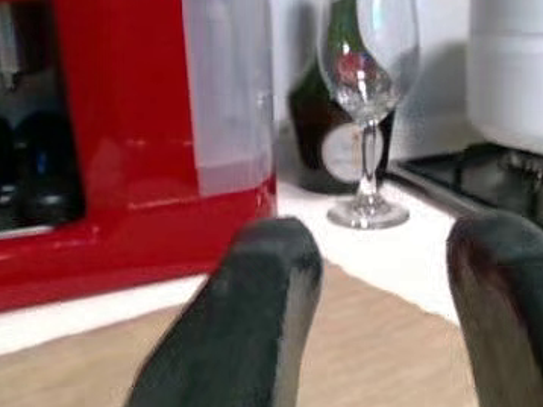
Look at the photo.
[request] I'm trying to figure out if the spot at 225,319 or the dark bottle @ 316,126 is closer to the camera. Which? Reply in plain English.
[reply] Looking at the spot at 225,319 and the dark bottle @ 316,126, what sits nearer the lens is the spot at 225,319.
[request] how far away is the spot at 182,319 from the camera in this shot
Reply in plain English.
[reply] The camera depth at the spot at 182,319 is 7.1 cm.
[request] I'd like to know which is nearer the camera: the spot at 472,251 or the spot at 410,319. Reply in plain English.
[reply] Looking at the spot at 472,251 and the spot at 410,319, the camera sits closer to the spot at 472,251.
[request] Compute the depth of the spot at 3,182 in camera coordinates. Reply in plain English.
[reply] By my estimate, the spot at 3,182 is 45.6 cm from the camera.
[request] Tell me the distance from the viewpoint to the spot at 443,389. Reply in plain English.
[reply] The distance from the camera to the spot at 443,389 is 27.0 cm.
[request] Camera-to-spot at 43,375 range? Reply in plain English.
[reply] From where the picture was taken, the spot at 43,375 is about 30.2 cm away.
[request] For the log: distance between the dark bottle @ 316,126 and the spot at 182,319? Reply in plain English.
[reply] The straight-line distance between the dark bottle @ 316,126 and the spot at 182,319 is 45.5 cm.
